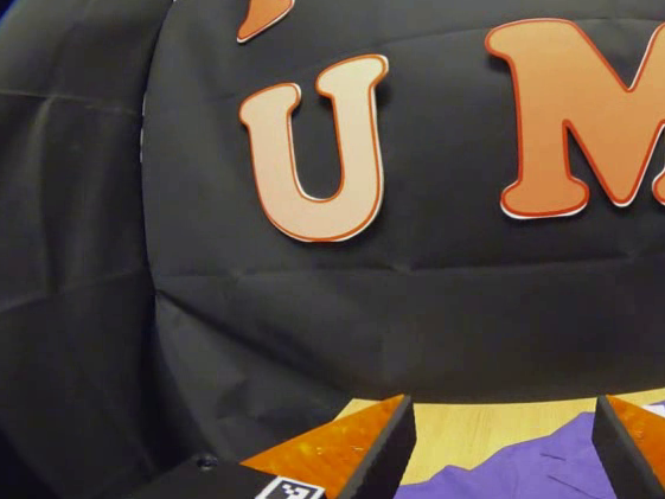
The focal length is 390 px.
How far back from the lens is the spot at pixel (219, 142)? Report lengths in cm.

approx. 76.8 cm

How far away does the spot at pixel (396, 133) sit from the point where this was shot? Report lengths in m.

approx. 0.554 m

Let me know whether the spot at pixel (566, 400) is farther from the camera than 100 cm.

nope

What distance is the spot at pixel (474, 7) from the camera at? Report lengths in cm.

approx. 44.6 cm

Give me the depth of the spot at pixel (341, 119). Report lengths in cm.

approx. 59.5 cm

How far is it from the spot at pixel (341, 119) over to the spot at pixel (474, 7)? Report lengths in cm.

approx. 29.3 cm

